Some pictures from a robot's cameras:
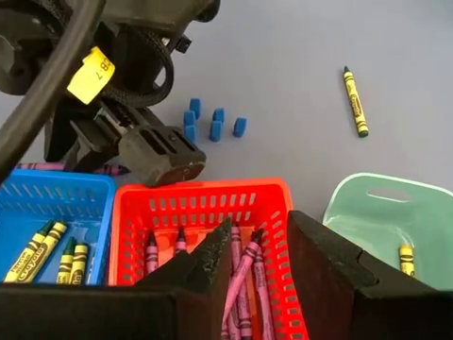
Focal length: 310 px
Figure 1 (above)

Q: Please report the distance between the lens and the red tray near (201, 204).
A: The depth is 0.215 m.
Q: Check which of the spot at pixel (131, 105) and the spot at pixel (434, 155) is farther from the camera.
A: The spot at pixel (434, 155) is deeper.
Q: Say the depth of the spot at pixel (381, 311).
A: I'd say 0.050 m.
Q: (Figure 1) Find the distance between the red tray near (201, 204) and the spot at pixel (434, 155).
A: 0.244 m or so.
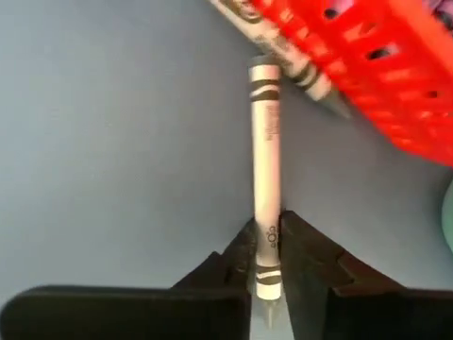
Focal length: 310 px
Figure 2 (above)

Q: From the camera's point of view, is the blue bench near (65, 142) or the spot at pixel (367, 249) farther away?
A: I think the spot at pixel (367, 249).
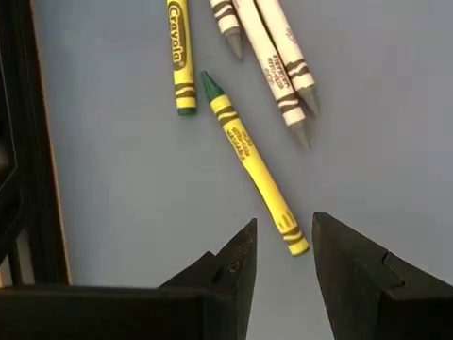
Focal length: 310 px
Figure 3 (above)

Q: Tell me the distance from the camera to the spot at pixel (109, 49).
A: Estimated at 0.155 m.
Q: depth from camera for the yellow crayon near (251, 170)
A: Close to 0.138 m.
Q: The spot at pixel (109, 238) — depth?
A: Roughly 0.168 m from the viewpoint.
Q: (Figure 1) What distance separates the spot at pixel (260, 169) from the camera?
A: Around 0.274 m.
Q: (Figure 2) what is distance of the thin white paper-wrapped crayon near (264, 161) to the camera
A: About 0.096 m from the camera.
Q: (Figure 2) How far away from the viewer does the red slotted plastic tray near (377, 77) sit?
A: It's 0.076 m away.
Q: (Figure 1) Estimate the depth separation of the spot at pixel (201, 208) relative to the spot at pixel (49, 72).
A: Around 0.142 m, I think.
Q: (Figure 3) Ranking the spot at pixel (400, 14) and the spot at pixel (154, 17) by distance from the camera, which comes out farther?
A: The spot at pixel (154, 17), by depth.
